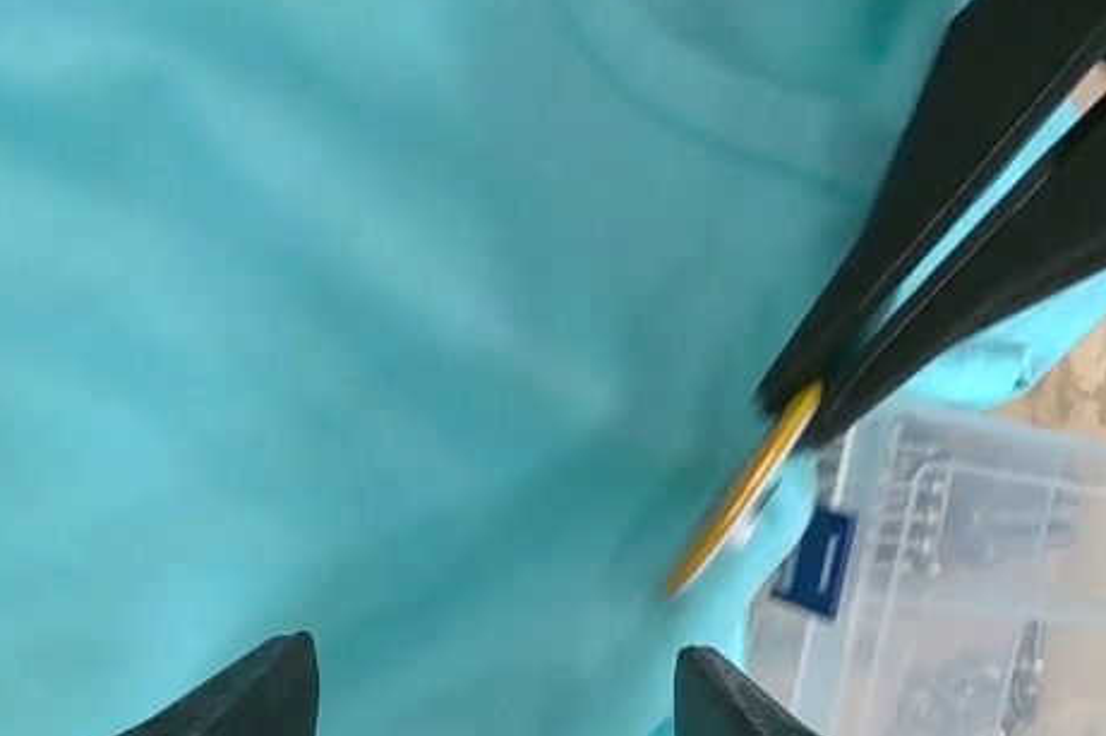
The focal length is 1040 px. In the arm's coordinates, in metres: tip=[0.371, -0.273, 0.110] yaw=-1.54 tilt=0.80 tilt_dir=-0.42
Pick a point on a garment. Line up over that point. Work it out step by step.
Garment: pixel (169, 281)
Where the gripper would land: (344, 547)
Gap right in the picture ≈ -0.035 m
Gap up in the picture ≈ 0.057 m
Picture right, in the arm's axes = (cos(yaw), sin(yaw)) = (cos(-1.54), sin(-1.54)) = (0.031, -1.000)
Picture up, in the arm's axes = (-sin(yaw), cos(yaw)) = (1.000, 0.031)
Move = gap right * picture right + gap up * picture up = -0.035 * (0.031, -1.000) + 0.057 * (1.000, 0.031) = (0.056, 0.037) m
Goal = tip + move = (0.371, -0.273) + (0.056, 0.037) = (0.427, -0.236) m
Distance to move = sqrt(0.056^2 + 0.037^2) = 0.067 m
Lined up already (within 0.02 m)? 0.067 >= 0.02, so no
